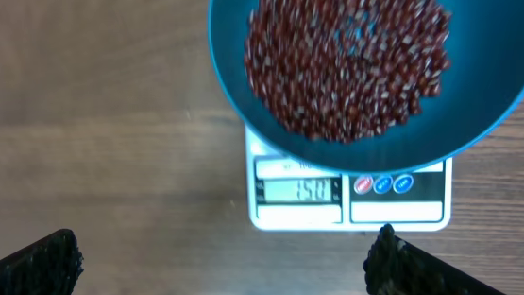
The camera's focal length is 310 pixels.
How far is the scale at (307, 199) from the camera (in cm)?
23.4
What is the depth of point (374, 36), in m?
0.21
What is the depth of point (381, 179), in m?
0.23
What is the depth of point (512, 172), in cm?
23.6
